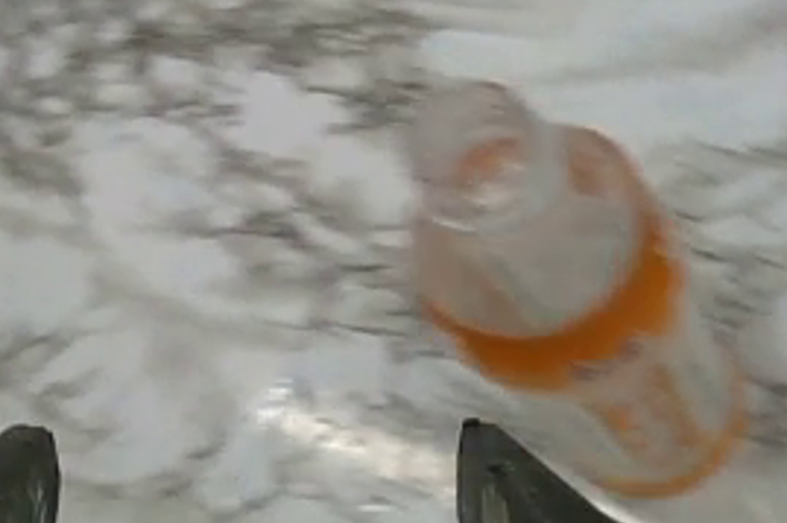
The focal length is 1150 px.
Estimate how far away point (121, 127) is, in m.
0.569
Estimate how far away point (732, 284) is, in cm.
41.0
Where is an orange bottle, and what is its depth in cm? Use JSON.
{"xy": [557, 287], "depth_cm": 24.3}
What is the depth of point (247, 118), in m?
0.535
